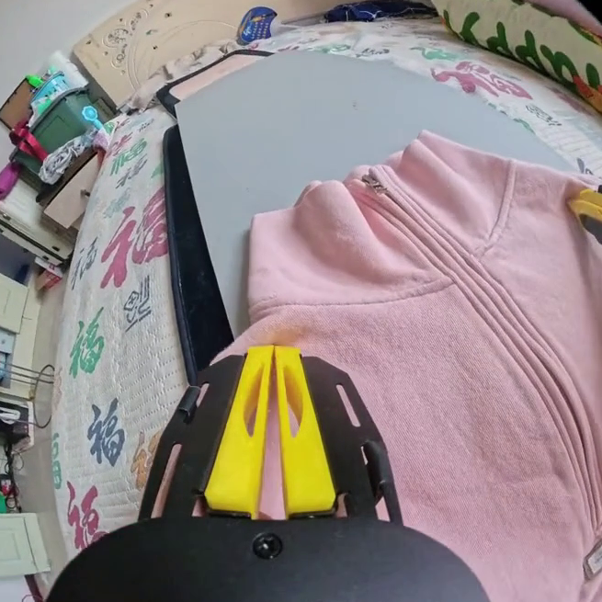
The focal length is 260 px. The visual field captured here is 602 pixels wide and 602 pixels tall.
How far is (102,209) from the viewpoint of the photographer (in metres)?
0.556

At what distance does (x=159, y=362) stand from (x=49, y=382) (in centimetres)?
169.6

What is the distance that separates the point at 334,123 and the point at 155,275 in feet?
1.161

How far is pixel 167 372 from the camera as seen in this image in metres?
0.251

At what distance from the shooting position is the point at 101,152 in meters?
0.961

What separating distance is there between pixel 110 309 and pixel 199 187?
0.242 metres

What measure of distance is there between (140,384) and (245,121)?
0.529 metres

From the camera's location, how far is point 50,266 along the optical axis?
4.686ft

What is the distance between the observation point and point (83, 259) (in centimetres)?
46.8

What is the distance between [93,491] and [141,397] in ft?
0.565

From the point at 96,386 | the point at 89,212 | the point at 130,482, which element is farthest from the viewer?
the point at 89,212

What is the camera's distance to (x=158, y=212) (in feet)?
1.365

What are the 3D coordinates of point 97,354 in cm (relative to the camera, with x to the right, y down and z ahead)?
(-31.1, 7.1, 31.2)

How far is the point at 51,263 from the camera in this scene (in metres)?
1.419

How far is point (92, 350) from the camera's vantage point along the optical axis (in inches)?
12.62

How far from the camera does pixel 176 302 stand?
0.276 meters

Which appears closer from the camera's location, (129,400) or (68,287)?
(129,400)

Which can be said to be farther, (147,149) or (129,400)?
(147,149)

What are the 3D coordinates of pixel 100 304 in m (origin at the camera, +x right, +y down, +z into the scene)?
(-0.342, -0.006, 0.362)

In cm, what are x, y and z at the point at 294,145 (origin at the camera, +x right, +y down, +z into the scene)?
(-0.5, -23.3, 35.5)

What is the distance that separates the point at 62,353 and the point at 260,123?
0.581 m

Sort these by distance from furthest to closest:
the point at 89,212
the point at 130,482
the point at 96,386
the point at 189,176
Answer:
1. the point at 89,212
2. the point at 189,176
3. the point at 96,386
4. the point at 130,482
